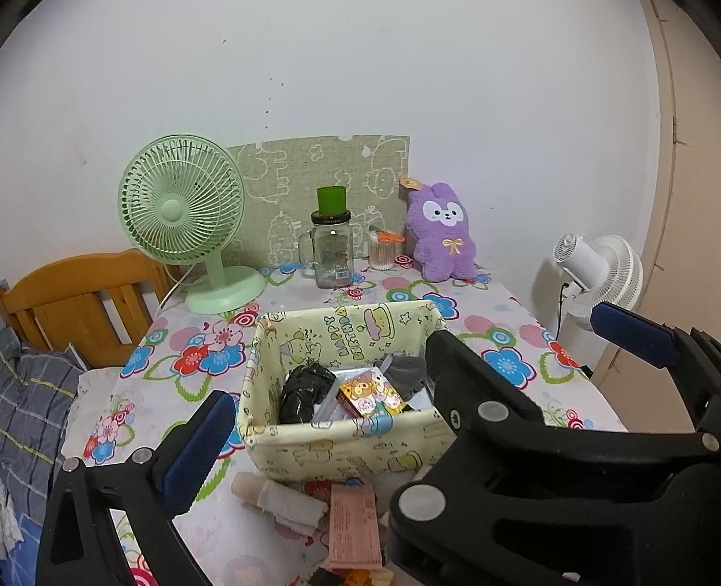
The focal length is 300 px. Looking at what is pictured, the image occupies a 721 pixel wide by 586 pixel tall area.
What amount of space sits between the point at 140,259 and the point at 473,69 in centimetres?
90.5

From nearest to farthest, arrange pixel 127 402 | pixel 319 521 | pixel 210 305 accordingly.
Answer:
pixel 319 521 < pixel 127 402 < pixel 210 305

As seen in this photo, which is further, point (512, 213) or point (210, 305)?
point (512, 213)

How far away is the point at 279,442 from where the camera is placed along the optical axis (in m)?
0.18

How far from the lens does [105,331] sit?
0.64 m

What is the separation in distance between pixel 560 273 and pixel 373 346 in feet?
2.73

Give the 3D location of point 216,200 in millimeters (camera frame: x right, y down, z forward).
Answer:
(-212, -140, 388)

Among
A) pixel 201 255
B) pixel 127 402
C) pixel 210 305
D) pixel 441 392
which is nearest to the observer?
pixel 441 392

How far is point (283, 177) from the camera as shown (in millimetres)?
590

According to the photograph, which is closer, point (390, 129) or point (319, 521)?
point (319, 521)

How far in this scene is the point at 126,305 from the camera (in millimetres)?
615

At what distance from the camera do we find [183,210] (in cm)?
36.7

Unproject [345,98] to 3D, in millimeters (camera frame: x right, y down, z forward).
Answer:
(-30, -409, 526)

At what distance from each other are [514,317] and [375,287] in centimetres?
26.7

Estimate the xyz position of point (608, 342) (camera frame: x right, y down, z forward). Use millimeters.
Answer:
(1188, 217, 1033)

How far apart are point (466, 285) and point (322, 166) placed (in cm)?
39.0

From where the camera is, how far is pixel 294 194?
2.007ft

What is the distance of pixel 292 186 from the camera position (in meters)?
0.60

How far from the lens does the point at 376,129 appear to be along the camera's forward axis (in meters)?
0.57

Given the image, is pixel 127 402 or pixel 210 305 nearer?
pixel 127 402

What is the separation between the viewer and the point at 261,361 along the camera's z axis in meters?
0.27

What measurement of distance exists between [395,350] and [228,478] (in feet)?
0.80

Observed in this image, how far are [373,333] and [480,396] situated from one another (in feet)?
0.89
